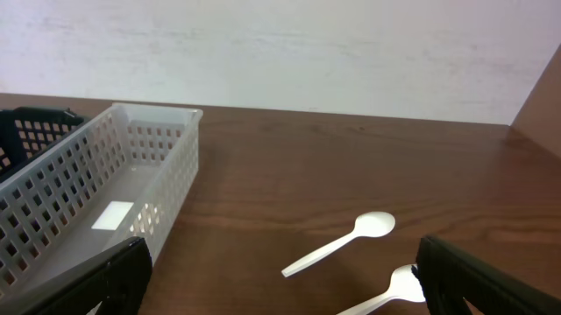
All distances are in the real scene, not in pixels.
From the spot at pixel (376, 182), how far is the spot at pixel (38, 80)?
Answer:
Approx. 68.8 centimeters
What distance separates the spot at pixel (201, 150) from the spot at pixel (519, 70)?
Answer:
Approx. 64.3 centimeters
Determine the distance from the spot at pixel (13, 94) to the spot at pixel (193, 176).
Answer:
Approx. 50.9 centimeters
